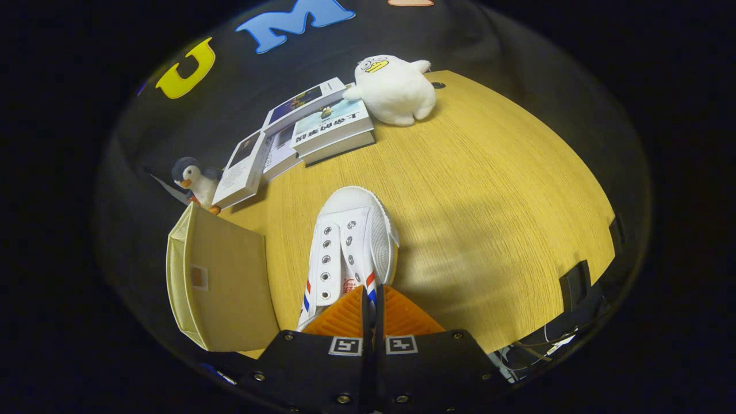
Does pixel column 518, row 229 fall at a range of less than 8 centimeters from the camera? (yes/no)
No.
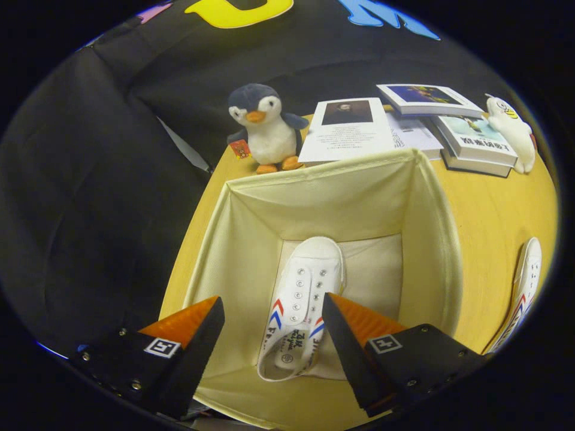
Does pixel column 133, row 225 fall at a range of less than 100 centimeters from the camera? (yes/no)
Yes.
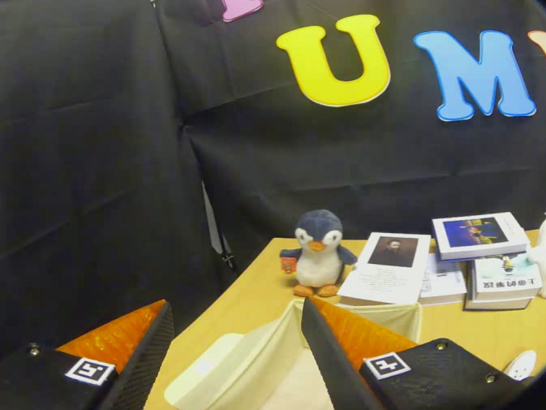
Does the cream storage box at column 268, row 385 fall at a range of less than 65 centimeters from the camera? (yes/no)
Yes.
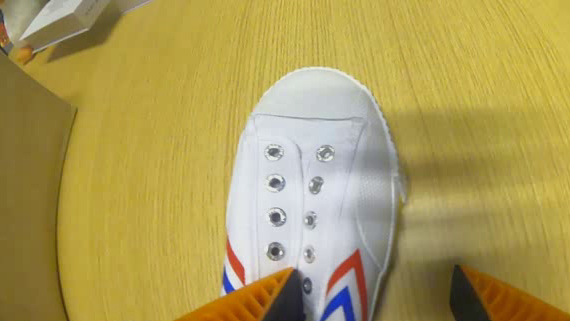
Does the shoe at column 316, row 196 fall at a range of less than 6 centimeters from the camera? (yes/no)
No.
